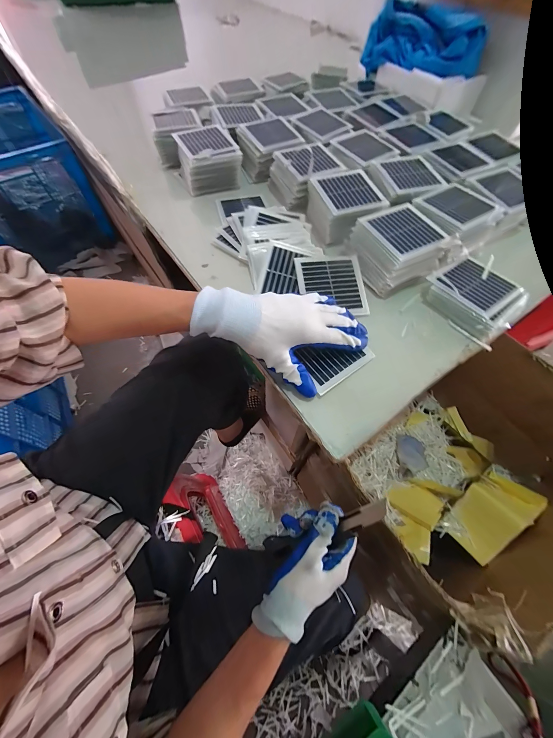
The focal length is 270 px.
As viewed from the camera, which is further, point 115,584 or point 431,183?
point 431,183

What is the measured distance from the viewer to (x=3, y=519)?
0.661 ft

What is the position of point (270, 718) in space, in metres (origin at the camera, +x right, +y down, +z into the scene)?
(-0.017, 0.917, 0.719)

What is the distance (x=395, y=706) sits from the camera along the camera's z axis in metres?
0.38

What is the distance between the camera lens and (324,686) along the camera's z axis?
2.480 feet

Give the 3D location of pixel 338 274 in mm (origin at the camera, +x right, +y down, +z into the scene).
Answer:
(89, -136, 396)

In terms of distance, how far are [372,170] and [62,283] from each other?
1.698 ft

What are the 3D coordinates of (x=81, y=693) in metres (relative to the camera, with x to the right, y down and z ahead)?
(-0.136, 0.225, 0.190)

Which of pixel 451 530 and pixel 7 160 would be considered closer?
pixel 451 530

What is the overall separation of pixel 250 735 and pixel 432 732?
0.64 meters

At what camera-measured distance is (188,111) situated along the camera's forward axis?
1.883 feet

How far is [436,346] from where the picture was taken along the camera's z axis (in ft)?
1.19

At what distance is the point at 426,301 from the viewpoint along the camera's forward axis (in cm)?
40.4

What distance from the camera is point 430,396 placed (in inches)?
38.41

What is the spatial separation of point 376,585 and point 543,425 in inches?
24.48

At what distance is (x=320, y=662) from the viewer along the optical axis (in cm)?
75.6

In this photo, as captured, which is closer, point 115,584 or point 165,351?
point 115,584

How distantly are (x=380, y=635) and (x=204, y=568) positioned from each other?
604 mm

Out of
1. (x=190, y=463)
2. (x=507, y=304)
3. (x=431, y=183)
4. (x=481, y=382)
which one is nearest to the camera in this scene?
(x=507, y=304)

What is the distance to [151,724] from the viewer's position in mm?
285

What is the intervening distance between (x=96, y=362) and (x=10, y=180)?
894 millimetres

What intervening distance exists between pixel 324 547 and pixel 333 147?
0.66 meters

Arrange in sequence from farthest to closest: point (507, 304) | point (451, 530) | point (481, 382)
1. point (481, 382)
2. point (451, 530)
3. point (507, 304)
